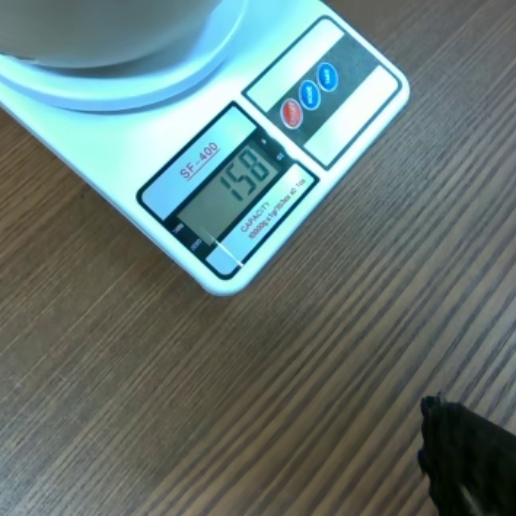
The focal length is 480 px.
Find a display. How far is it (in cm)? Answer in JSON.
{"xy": [247, 174], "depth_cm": 21.6}
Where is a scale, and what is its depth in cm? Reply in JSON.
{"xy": [215, 131], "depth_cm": 21.8}
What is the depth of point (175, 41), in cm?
20.1
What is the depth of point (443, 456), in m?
0.091
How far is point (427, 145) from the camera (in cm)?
24.9
